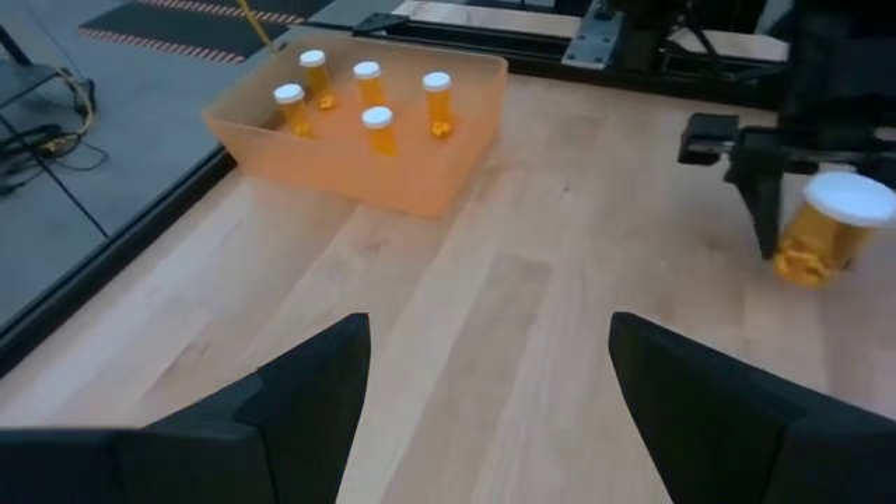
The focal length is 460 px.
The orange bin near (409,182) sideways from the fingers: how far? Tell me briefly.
Best guess: 4.7 cm left.
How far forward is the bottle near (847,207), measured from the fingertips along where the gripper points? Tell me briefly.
Roughly 16.6 cm.
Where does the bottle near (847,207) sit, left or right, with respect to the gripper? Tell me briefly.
Right, as far as I can tell.
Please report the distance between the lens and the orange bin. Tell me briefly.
Estimated at 38.1 cm.
